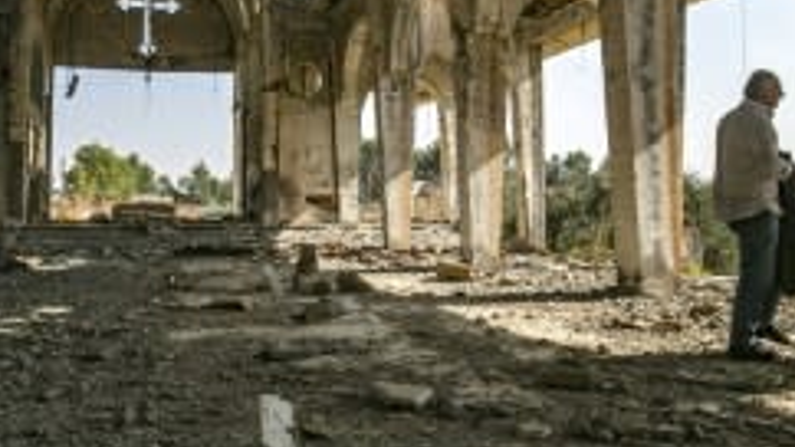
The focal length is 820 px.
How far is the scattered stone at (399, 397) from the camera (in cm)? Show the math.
Edges: (370, 392), (434, 398)
Physical size: about 29.5 cm
Size in pixels = sqrt((434 - 370)^2 + (398 - 392)^2) = 64 px
Distance = focal length * physical size / size in pixels = 820 * 29.5 / 64 = 378.0 cm
